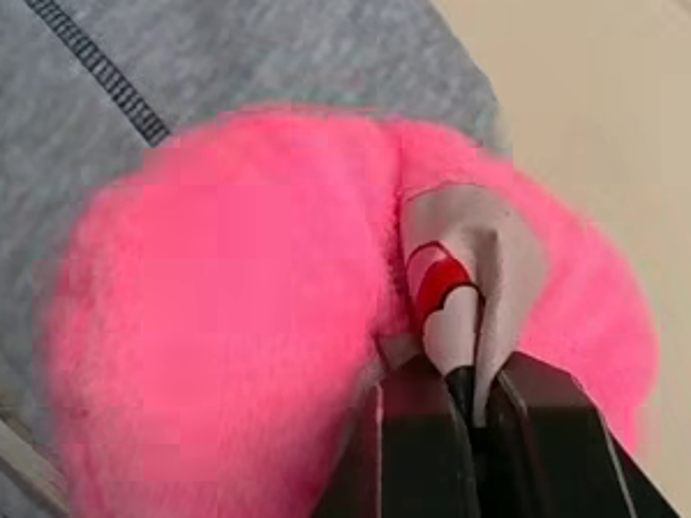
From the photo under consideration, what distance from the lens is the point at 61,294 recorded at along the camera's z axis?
0.095 meters

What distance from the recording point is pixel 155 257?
0.313ft

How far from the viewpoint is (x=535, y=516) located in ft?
0.216

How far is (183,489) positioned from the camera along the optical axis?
86 millimetres

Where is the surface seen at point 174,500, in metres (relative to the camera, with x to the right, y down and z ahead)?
(-0.016, 0.023, 0.086)

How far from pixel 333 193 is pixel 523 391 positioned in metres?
0.036

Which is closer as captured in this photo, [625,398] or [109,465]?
[109,465]

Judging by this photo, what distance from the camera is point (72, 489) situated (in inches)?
3.56

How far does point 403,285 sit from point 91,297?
0.033 m

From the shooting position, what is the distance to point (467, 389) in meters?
0.084

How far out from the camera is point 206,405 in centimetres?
8.9

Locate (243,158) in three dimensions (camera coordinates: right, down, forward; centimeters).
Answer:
(-1.2, -1.1, 10.5)

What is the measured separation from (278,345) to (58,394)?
0.022m

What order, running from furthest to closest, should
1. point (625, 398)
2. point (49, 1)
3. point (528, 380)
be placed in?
point (49, 1) > point (625, 398) > point (528, 380)

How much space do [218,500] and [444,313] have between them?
0.028 m

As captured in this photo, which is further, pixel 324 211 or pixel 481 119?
pixel 481 119

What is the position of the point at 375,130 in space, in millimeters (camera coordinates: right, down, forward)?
(4, -16, 115)

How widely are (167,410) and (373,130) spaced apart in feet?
0.149

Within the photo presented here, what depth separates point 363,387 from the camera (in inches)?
3.70

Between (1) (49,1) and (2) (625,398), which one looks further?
(1) (49,1)

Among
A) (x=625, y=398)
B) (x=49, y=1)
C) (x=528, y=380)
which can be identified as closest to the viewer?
(x=528, y=380)

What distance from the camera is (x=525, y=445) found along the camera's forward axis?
72 mm

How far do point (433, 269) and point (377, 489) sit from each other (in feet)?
0.108
